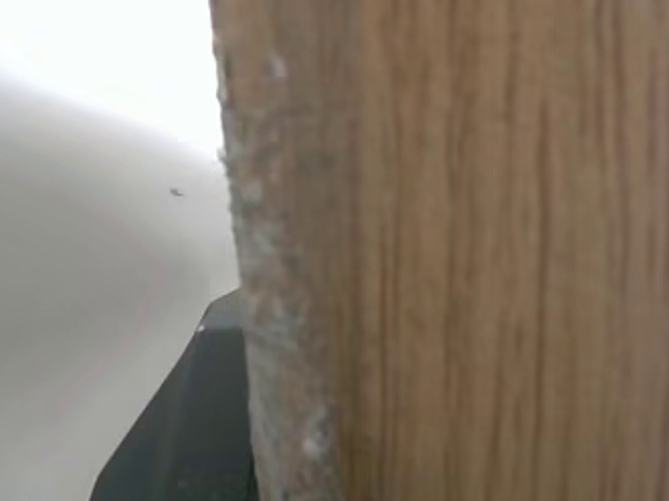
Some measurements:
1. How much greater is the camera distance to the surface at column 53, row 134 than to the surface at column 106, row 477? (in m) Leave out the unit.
0.138
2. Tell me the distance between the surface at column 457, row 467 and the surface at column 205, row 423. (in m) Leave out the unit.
0.023
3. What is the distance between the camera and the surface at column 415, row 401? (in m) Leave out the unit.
0.057
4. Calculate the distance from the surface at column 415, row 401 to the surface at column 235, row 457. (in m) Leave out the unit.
0.017
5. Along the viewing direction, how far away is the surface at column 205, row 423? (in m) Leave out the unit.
0.068
